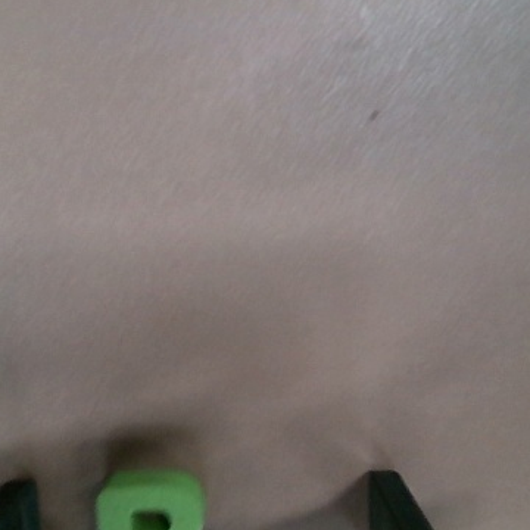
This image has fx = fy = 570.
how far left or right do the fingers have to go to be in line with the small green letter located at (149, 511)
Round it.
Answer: left by 0.01 metres
